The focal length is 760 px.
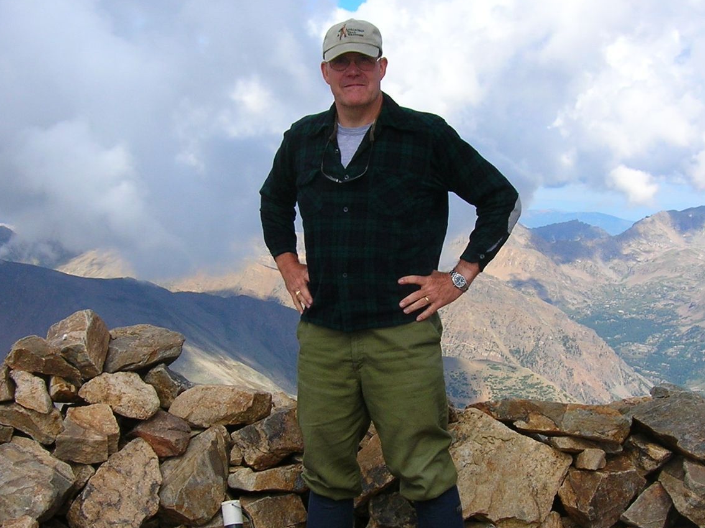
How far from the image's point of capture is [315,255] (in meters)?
6.18

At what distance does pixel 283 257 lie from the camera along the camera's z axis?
6.86 m

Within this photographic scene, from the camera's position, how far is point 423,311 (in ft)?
19.8

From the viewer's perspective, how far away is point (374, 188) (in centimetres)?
601

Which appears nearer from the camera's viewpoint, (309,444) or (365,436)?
(309,444)

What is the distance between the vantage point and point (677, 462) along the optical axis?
8139 millimetres

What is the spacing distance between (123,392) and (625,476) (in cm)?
554

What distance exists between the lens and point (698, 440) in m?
8.04

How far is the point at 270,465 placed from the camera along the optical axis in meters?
8.48

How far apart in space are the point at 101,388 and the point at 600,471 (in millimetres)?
5572

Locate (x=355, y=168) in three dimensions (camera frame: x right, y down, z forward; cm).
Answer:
(2, -75, 606)

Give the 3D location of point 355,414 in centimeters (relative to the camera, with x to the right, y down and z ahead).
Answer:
(3, 127, 641)

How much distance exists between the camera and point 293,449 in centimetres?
848

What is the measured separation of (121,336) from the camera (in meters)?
9.32

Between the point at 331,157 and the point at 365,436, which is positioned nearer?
the point at 331,157

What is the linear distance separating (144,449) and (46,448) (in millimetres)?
1087

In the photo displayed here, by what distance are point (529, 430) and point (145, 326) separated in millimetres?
4988

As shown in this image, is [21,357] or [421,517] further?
[21,357]

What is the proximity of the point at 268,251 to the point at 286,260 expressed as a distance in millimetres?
178

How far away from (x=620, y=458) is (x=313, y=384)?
3.93 metres

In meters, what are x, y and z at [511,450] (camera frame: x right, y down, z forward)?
(1.72, 2.02, 8.22)
